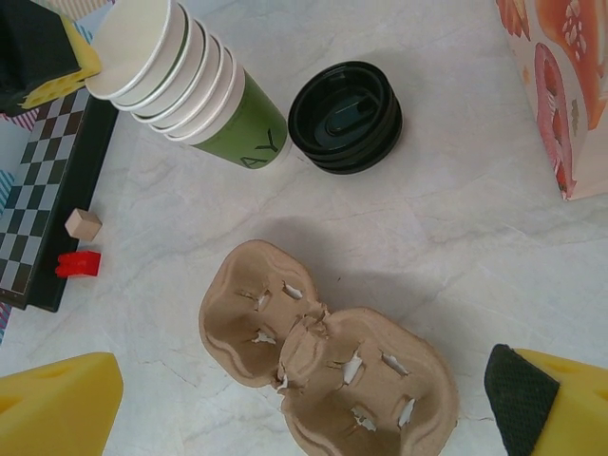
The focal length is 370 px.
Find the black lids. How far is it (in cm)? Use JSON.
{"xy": [344, 116], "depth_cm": 32.1}
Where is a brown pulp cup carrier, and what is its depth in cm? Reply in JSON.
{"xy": [257, 304], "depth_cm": 34.6}
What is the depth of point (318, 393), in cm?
27.8
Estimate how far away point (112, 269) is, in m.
0.482
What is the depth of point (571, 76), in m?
0.176
